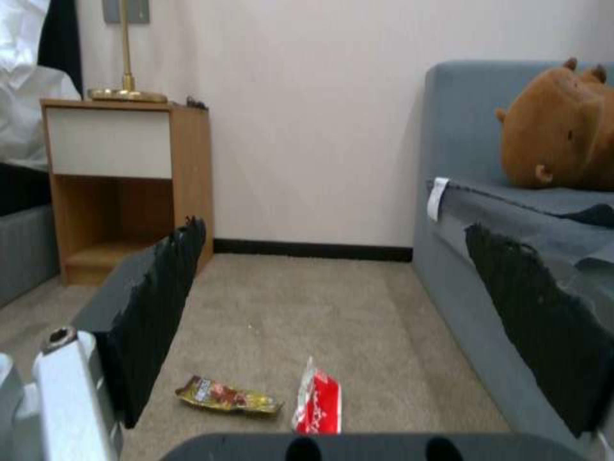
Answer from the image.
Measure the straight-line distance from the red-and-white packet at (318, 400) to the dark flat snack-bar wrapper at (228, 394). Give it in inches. 7.2 in
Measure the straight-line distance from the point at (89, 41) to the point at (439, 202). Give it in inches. 53.0 in
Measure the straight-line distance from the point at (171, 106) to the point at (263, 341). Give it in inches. 22.7 in
